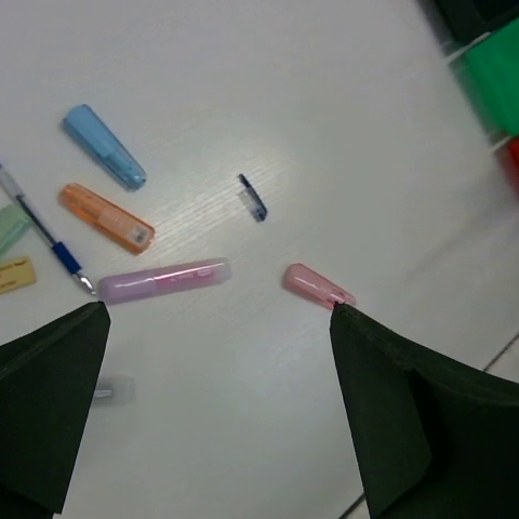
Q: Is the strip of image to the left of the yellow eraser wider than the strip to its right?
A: No.
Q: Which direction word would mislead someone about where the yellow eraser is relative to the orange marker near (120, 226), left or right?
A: Right.
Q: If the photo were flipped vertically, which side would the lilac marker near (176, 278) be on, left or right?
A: Left.
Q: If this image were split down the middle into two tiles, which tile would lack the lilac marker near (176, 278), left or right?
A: Right.
